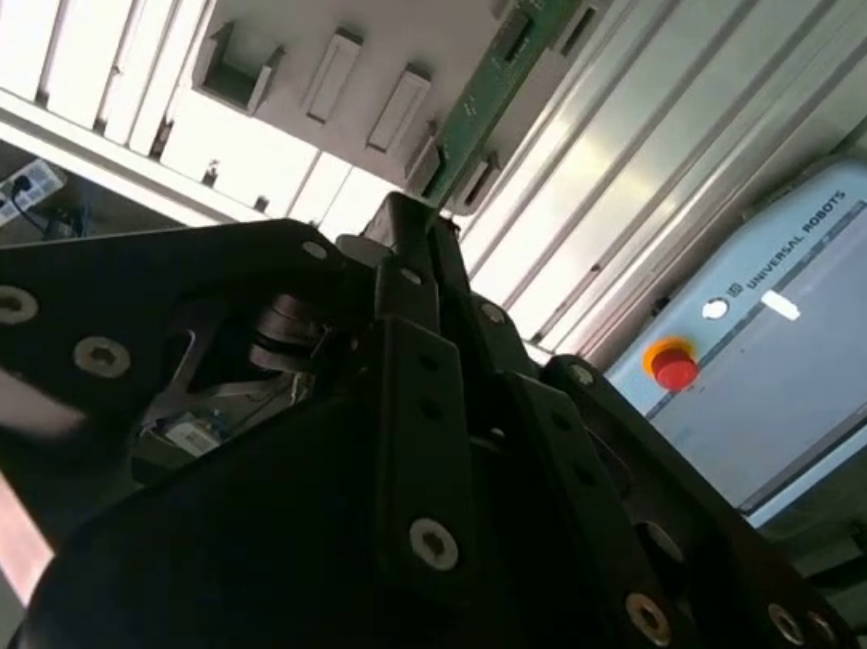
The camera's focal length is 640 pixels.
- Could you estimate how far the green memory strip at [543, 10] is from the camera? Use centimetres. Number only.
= 15.8
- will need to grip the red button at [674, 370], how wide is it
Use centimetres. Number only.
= 2.9
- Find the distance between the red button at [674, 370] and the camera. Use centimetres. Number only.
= 43.9
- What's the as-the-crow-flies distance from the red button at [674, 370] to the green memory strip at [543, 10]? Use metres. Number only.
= 0.354
